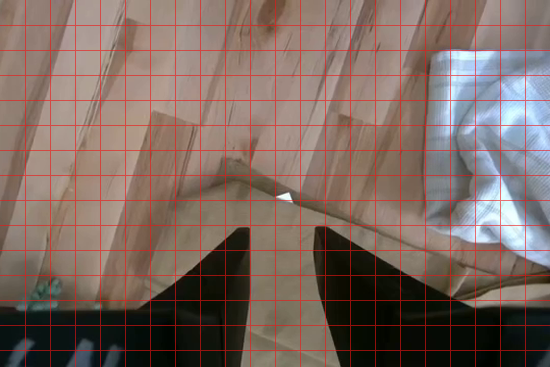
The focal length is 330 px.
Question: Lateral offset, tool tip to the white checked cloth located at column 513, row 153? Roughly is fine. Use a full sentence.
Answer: Measured sideways from the fingers, the position of the white checked cloth located at column 513, row 153 is 17 cm to the right.

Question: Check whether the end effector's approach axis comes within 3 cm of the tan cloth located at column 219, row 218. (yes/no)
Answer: no

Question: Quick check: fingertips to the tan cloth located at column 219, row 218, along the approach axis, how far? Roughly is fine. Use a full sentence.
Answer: The fingertips would draw even with the tan cloth located at column 219, row 218 after a forward move of 14 cm.

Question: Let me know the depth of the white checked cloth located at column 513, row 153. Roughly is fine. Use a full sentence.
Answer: Measured from the camera, the white checked cloth located at column 513, row 153 is 23 cm away.

